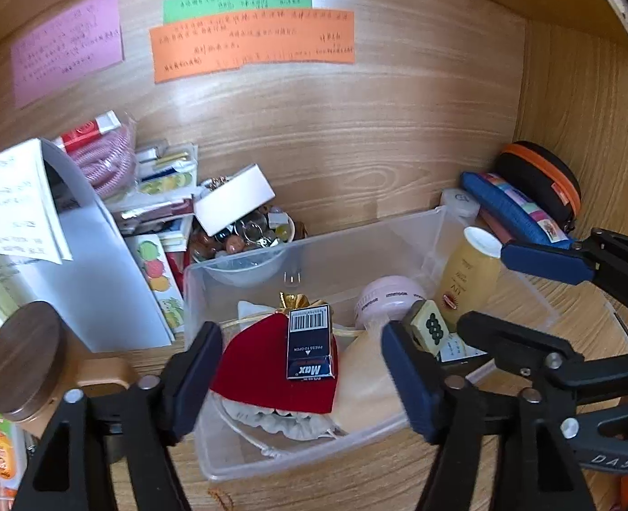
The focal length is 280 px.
Q: For this image, determine the depth of the yellow UV bottle located at (470,278). Answer in a sentence.
A: The camera is 0.184 m from the yellow UV bottle located at (470,278).
Q: depth of the pink round case located at (388,299)
Tell me briefly.
A: Depth: 0.196 m.
Q: Of the white folder located at (88,250) and the surface at (509,328), which sits deeper in the scene? Answer in a sentence.
A: The white folder located at (88,250) sits farther back.
Q: For this image, is the surface at (356,254) less than 0.2 m away from the camera? (Y/N)
A: N
Q: Between the white folder located at (88,250) and the mahjong tile located at (430,326), how far is it? Answer in a sentence.
A: The distance is about 0.250 m.
Q: distance from camera to the mahjong tile located at (430,326)? Answer in a sentence.
A: It's roughly 0.172 m from the lens.
